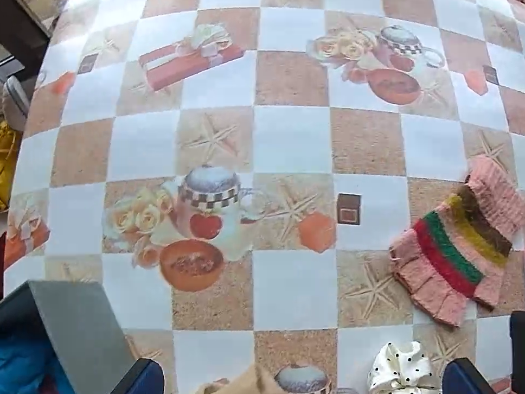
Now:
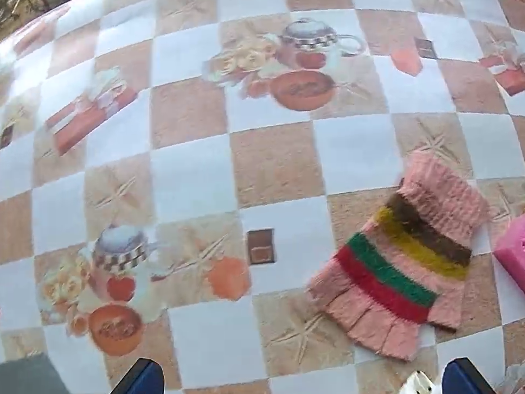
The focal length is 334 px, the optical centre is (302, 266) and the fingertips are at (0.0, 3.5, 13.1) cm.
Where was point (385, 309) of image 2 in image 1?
[444, 280]
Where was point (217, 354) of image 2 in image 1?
[294, 300]
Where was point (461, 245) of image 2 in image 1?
[506, 238]
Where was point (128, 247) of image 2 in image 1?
[220, 187]
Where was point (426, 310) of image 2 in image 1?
[474, 287]
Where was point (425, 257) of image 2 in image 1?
[478, 243]
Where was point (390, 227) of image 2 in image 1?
[458, 212]
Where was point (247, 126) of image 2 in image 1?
[345, 105]
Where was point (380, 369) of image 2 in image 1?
[431, 332]
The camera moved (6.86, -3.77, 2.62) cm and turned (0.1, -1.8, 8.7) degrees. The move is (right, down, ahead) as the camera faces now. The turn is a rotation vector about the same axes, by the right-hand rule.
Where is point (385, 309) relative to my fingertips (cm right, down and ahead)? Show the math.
In image 1: (444, 280)
Lens distortion: too large to triangulate
Depth ≈ 23.4 cm
Right of the camera ≈ 6.0 cm
Down from the camera ≈ 3.1 cm
Offset = (right, down, depth) - fingertips = (6.0, 3.1, 23.4) - (0.0, 3.5, 13.1) = (6.0, -0.4, 10.3) cm
Between the fingers? no
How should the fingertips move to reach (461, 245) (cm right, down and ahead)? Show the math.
In image 1: (506, 238)
Lens distortion: too large to triangulate
Depth ≈ 23.3 cm
Right of the camera ≈ 12.1 cm
Down from the camera ≈ -1.7 cm
Offset = (right, down, depth) - fingertips = (12.1, -1.7, 23.3) - (0.0, 3.5, 13.1) = (12.1, -5.2, 10.2) cm
Between the fingers? no
